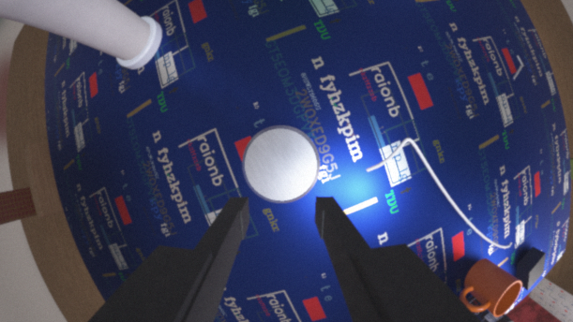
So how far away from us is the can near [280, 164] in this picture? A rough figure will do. 24cm or so.
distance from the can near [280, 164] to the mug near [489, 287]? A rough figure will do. It's about 37cm.
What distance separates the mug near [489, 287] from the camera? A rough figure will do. It's about 20cm away.
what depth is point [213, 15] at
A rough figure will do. I'd estimate 27cm.
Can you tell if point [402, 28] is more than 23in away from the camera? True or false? False
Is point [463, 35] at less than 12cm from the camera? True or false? False
